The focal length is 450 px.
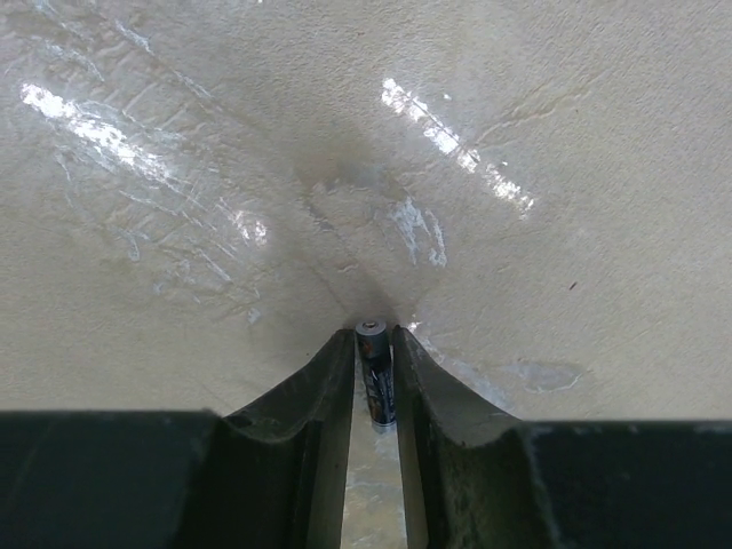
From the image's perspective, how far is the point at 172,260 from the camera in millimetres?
134

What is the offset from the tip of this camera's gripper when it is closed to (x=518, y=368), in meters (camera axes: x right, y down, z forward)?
(0.054, 0.014, 0.014)

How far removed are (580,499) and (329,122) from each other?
11.2 cm

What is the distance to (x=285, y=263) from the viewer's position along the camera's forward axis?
0.138m

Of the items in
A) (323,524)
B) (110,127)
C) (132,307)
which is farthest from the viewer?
(132,307)

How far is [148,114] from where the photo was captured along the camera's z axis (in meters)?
0.117

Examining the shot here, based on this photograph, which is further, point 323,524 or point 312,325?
point 312,325

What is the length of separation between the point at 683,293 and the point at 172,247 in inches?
6.74

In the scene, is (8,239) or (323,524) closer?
(323,524)

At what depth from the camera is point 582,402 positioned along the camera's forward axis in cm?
17.4

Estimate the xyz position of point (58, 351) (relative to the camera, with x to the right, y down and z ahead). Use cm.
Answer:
(-10.1, 2.3, 14.3)

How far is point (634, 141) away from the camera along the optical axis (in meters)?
0.133

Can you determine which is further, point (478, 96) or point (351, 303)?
point (351, 303)

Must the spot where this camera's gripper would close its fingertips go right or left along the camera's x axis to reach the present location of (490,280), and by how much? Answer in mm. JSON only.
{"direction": "right", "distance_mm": 39}

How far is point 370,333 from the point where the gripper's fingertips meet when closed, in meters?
0.008

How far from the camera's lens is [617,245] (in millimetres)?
147

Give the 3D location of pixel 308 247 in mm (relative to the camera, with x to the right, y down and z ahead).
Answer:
(-20, -10, 137)

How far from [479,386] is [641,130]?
3.86 inches

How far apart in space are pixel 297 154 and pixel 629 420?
110 mm

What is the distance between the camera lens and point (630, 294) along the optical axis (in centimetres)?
15.5

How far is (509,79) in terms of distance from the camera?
0.122 meters

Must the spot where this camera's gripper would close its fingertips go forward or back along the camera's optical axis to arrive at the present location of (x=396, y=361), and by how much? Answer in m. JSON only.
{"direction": "back", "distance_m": 0.030}

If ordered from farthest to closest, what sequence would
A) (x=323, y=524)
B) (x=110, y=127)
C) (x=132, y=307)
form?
(x=132, y=307)
(x=110, y=127)
(x=323, y=524)

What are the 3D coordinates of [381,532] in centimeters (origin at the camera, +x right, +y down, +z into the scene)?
(0.3, 10.9, 19.4)

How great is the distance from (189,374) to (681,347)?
7.03 inches

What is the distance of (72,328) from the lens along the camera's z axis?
140mm

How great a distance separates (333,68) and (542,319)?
0.105 m
